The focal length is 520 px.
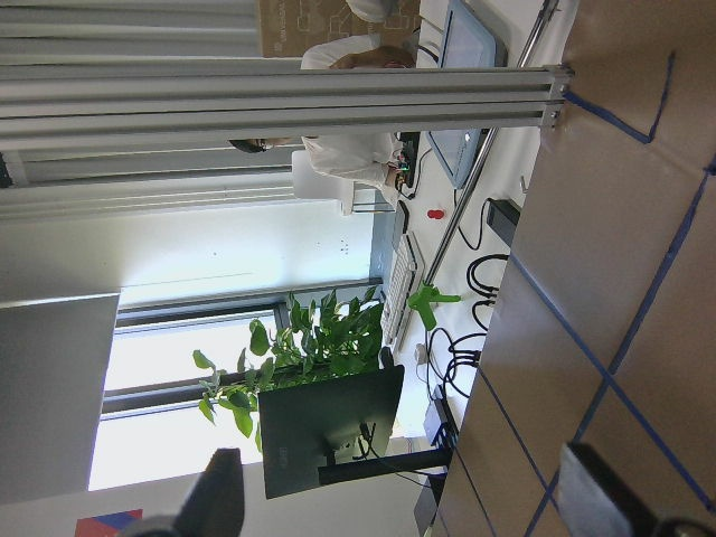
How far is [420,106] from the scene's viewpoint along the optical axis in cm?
54.9

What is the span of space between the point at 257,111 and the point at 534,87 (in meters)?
0.303

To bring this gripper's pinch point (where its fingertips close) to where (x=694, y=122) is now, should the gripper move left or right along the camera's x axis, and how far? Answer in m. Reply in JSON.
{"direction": "right", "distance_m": 0.269}

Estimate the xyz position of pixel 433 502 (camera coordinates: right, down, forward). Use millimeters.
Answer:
(167, 571, 1241)

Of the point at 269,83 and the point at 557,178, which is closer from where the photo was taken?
the point at 269,83

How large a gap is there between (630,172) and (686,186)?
0.222 ft

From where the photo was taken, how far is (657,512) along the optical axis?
527 mm

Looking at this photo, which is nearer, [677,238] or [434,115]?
[677,238]

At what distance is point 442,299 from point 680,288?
25.70 inches

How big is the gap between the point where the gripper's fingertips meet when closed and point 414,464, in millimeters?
1096

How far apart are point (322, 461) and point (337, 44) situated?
3.941ft

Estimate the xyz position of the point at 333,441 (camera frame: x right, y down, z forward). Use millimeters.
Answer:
(-70, 408, 1199)

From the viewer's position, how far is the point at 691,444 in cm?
47.5

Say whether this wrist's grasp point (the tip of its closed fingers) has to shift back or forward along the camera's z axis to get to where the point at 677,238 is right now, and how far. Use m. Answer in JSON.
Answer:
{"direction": "forward", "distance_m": 0.308}

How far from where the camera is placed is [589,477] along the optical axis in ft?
0.416

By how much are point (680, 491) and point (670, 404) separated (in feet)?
0.279

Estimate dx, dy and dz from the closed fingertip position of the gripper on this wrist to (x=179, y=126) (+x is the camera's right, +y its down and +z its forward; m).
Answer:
(-0.192, -0.196, 0.348)

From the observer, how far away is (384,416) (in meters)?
1.206

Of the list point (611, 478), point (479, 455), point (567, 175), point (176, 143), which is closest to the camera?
point (611, 478)

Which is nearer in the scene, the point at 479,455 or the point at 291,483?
the point at 479,455

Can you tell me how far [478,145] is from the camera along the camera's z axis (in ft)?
3.015

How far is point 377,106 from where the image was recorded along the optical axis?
1.768ft

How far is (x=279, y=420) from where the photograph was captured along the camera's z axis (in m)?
1.099

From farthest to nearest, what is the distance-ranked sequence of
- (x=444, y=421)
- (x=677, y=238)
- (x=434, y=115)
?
(x=444, y=421), (x=434, y=115), (x=677, y=238)

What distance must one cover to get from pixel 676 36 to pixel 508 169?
41.9 centimetres

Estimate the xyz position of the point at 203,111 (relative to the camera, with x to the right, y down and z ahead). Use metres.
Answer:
(-0.156, -0.150, 0.502)

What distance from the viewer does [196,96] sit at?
496 millimetres
